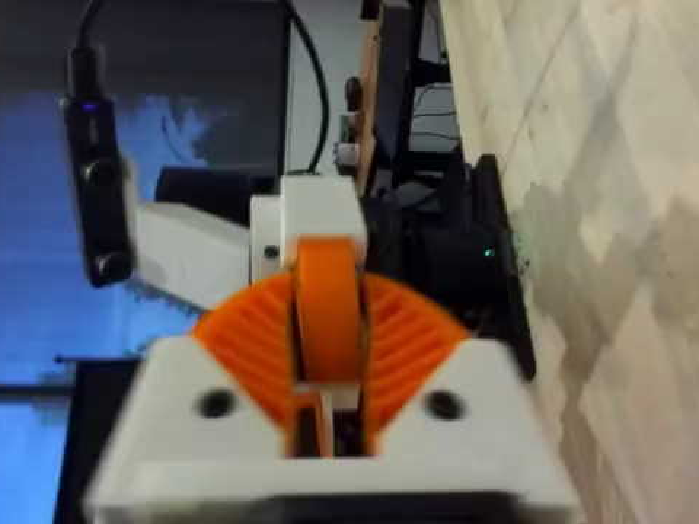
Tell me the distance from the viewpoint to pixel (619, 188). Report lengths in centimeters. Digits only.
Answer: 30.3
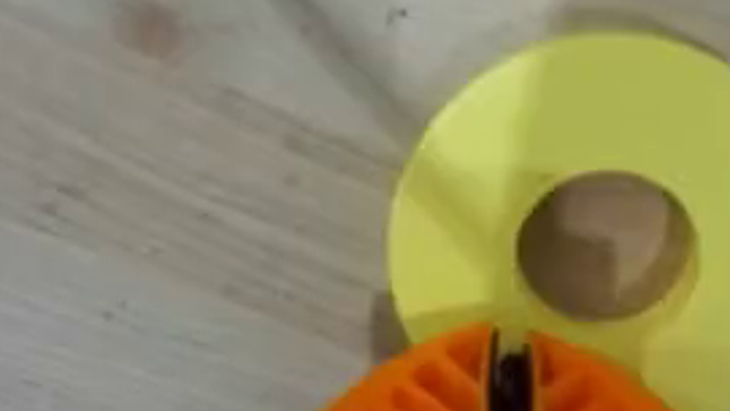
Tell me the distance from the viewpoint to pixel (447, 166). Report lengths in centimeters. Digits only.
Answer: 19.8
